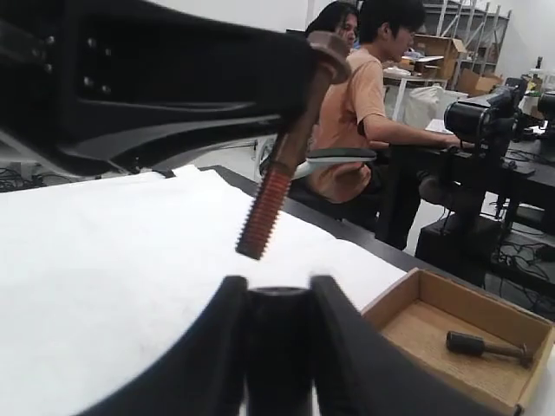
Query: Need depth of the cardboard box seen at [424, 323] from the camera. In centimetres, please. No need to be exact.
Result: 49 centimetres
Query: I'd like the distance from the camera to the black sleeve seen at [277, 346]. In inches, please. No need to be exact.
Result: 4 inches
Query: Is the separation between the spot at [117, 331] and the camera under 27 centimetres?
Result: No
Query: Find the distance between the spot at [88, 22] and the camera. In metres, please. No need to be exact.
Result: 0.13 metres
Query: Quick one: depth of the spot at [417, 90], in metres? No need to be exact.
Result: 4.93 metres
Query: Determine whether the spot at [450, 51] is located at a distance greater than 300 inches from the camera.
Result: No
